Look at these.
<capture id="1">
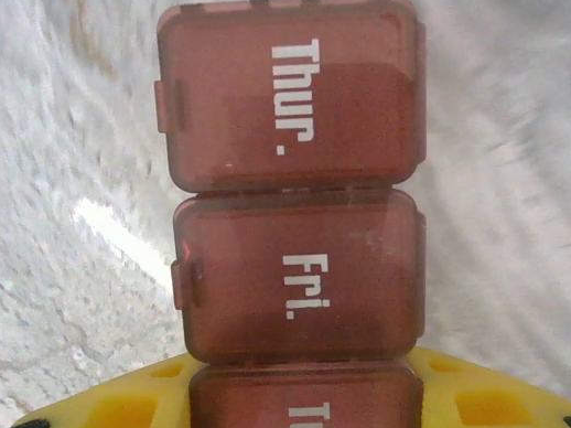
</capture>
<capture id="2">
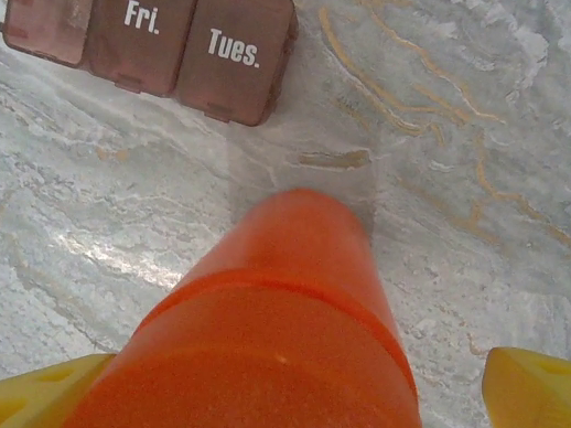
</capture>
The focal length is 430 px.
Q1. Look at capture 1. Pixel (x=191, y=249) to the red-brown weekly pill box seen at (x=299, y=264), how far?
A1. 1.7 centimetres

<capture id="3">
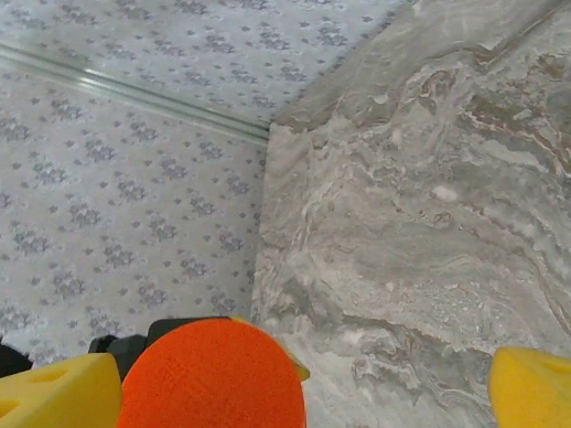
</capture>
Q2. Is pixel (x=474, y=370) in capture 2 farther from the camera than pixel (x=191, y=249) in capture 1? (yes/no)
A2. yes

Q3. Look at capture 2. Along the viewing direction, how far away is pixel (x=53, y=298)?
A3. 17.2 centimetres

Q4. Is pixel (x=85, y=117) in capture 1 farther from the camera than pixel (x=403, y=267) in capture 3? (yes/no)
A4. no

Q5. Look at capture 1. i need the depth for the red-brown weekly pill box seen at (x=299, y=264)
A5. 6.8 centimetres

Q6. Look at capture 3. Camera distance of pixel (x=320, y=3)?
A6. 56.0 centimetres

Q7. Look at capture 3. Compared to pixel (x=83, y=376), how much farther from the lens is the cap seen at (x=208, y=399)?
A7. 3.9 centimetres

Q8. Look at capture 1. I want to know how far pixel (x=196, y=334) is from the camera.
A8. 7.2 centimetres

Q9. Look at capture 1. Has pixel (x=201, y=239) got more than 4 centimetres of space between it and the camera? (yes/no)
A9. yes

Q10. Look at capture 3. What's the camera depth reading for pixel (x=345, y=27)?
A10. 59.7 centimetres

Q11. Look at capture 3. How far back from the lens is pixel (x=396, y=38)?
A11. 53.4 centimetres

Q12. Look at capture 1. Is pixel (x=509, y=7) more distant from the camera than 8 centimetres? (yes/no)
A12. yes

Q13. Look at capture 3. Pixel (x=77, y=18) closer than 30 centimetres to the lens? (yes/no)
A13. no

